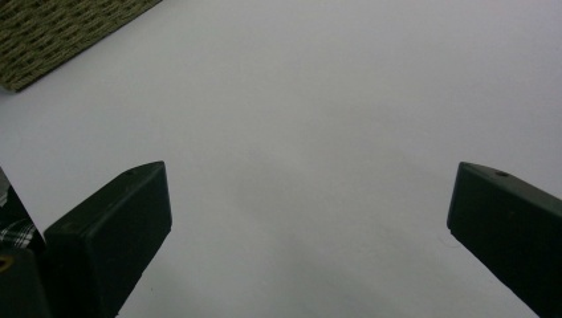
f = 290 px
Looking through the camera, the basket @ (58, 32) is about 32 centimetres away.
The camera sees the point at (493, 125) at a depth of 21 centimetres.
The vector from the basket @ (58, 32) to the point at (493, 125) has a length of 43 centimetres.
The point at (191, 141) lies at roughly 25 centimetres from the camera.
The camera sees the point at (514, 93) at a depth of 22 centimetres.
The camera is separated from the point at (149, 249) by 8 centimetres.
